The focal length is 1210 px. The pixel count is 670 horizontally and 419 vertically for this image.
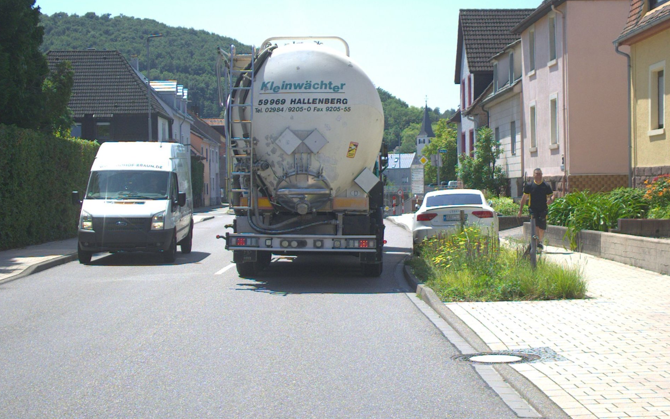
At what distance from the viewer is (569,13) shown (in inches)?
1587

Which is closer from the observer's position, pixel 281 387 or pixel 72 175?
pixel 281 387

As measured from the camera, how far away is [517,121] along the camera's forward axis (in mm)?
51324

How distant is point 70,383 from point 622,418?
423 cm

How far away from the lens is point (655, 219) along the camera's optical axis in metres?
27.2

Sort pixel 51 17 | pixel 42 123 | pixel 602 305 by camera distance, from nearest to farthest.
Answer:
pixel 602 305
pixel 42 123
pixel 51 17

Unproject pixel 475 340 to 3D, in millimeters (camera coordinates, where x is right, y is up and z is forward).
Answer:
(1390, -1281, 11930)

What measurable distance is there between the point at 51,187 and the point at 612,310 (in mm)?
19462

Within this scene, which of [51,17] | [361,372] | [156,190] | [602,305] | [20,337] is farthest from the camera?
[51,17]

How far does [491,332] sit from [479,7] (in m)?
53.9

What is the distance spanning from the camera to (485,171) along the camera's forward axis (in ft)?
169

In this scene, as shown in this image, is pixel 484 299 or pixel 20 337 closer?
pixel 20 337

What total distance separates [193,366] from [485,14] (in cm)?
5592

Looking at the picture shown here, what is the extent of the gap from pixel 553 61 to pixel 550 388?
35.6 meters

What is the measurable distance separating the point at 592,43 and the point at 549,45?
511 centimetres

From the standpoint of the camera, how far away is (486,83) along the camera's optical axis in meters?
61.9

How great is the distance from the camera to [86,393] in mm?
8927

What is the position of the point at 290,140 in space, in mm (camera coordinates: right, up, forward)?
(-663, 1015, 17935)

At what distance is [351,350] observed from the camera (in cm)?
1140

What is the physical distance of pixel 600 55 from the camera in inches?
1537

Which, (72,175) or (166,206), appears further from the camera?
(72,175)

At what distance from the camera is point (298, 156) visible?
710 inches

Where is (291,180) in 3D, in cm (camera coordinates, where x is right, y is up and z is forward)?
(-65, 43, 1802)
